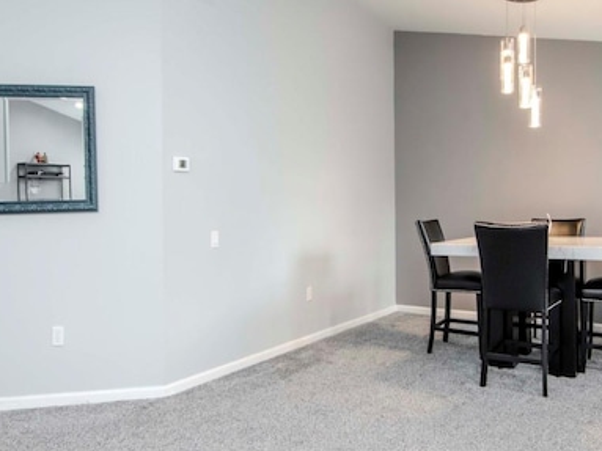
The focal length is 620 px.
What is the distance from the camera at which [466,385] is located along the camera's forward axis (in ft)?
12.5

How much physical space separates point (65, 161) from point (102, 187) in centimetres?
25

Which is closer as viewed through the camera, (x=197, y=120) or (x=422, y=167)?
(x=197, y=120)

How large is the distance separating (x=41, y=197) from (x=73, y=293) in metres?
0.58

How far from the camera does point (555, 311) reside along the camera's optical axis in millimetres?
3981

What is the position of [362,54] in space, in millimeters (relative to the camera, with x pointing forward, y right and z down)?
(5693, 574, -1595)

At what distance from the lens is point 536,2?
4352 millimetres

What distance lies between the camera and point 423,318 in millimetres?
5976

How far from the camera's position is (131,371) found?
3.78m

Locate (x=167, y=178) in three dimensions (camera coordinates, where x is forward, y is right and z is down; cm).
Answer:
(380, -80, -29)

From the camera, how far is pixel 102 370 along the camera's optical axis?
12.3 ft

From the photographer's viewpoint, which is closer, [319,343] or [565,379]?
[565,379]

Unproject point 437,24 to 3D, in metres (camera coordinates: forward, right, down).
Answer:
(5.61, 1.27, -1.86)

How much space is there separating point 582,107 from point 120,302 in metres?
4.10

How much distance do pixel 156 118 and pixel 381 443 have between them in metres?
2.23

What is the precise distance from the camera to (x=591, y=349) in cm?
445

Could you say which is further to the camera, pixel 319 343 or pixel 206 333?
pixel 319 343

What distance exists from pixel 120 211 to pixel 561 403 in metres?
2.78

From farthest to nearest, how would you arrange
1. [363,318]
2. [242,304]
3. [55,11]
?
[363,318], [242,304], [55,11]

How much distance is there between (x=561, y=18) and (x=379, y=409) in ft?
10.8

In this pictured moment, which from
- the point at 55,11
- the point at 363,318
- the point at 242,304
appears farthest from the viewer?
the point at 363,318

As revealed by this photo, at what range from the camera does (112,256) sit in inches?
147

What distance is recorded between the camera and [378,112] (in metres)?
5.97
